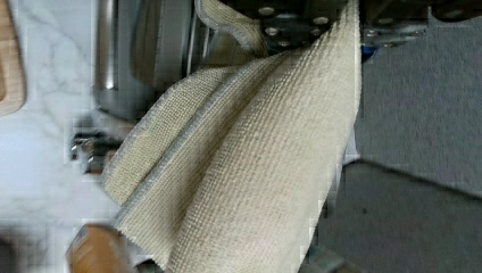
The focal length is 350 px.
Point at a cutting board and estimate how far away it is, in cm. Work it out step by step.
Pixel: (13, 82)
Endpoints: (13, 21), (13, 112)
Apparent span = 112 - 21 = 91 px
Physical span ~ 9.7 cm
Depth = focal length * physical span / apparent span = 350 * 9.7 / 91 = 37.3 cm
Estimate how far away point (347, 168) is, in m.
0.641
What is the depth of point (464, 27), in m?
0.430
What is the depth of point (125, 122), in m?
0.313
